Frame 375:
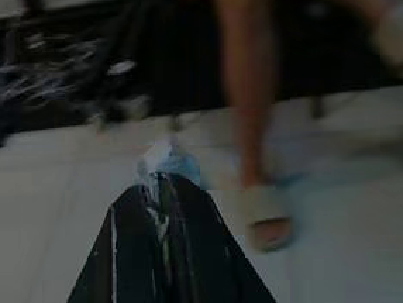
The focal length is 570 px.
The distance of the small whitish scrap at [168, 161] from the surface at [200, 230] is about 1.3 inches.
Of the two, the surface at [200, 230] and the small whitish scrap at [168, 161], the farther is the small whitish scrap at [168, 161].
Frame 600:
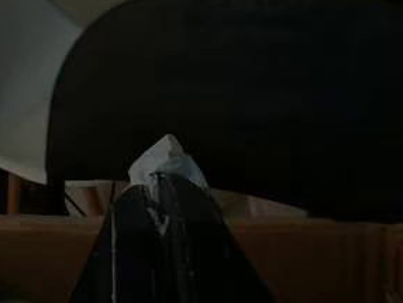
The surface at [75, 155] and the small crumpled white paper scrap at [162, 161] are 17.3 inches apart.
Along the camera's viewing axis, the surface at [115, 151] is 20.8 inches out.
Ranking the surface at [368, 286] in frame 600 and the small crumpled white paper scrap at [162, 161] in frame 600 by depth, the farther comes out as the surface at [368, 286] in frame 600.
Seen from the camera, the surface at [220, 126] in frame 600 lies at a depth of 19.1 inches.
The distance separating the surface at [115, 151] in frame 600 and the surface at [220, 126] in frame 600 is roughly 4.2 inches.
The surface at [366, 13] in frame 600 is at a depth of 17.1 inches.
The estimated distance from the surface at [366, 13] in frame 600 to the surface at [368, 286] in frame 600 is 7.9 inches.
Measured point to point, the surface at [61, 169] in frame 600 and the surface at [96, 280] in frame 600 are 19.3 inches apart.
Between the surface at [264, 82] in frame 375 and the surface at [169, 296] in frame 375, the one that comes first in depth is the surface at [169, 296] in frame 375.
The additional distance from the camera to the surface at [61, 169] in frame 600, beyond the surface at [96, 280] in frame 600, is 18.7 inches.
